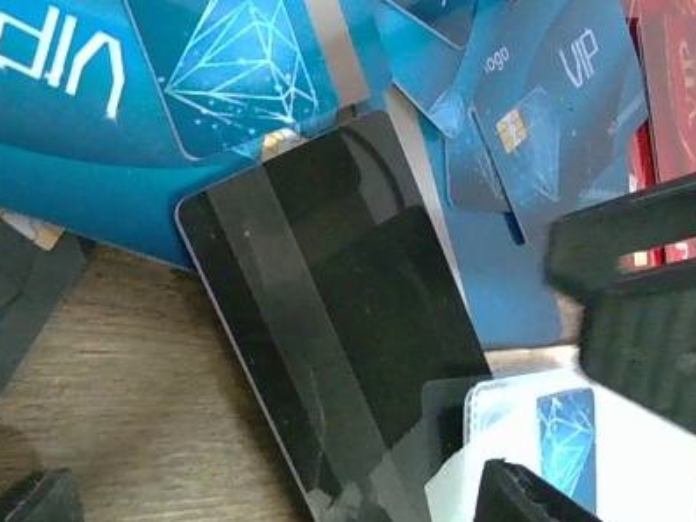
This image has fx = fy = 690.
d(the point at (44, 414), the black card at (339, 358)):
52 mm
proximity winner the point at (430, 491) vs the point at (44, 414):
the point at (44, 414)
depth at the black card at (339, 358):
125 mm
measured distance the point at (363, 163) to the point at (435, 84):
33 mm
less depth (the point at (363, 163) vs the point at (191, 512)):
the point at (191, 512)
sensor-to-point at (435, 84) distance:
154 mm
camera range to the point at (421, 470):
137 mm
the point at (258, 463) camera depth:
120 mm
